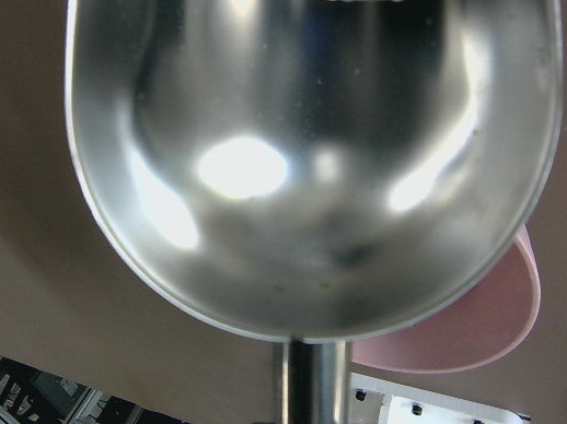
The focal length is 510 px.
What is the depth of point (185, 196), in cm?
11.0
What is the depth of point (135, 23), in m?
0.12
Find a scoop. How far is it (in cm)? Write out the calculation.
Pixel: (310, 164)
Opposite edges: (79, 177), (545, 177)
Span in the image = 545 - 79 = 466 px
True span: about 9.6 cm
Distance = focal length * true span / span in the image = 510 * 9.6 / 466 = 10.5 cm
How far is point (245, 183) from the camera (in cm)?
11.3
